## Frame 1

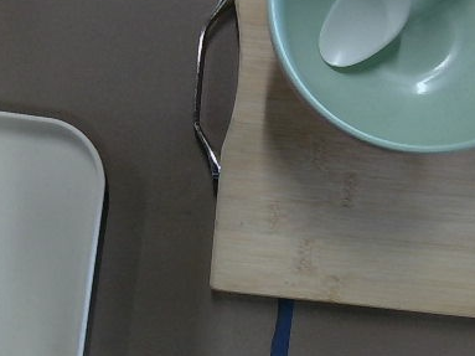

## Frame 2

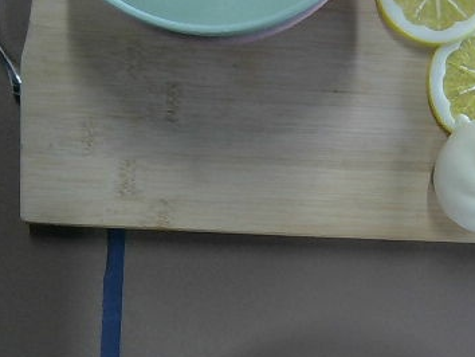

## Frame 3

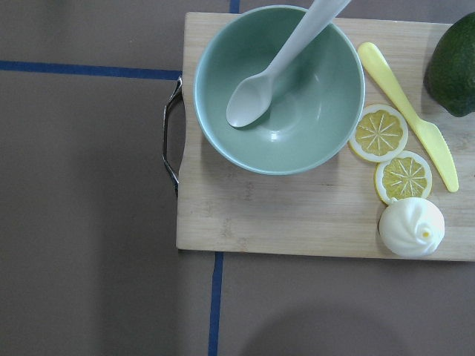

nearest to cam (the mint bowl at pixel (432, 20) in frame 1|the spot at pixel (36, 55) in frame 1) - The mint bowl at pixel (432, 20) in frame 1.
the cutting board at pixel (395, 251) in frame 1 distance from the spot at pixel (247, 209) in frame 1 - 85 millimeters.
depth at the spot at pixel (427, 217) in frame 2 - 315 millimeters.
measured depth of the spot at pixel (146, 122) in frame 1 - 330 millimeters.
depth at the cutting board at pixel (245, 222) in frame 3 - 349 millimeters.
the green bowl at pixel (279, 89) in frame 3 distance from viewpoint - 326 millimeters.
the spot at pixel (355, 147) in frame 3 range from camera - 346 millimeters.
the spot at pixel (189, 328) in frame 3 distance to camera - 360 millimeters.
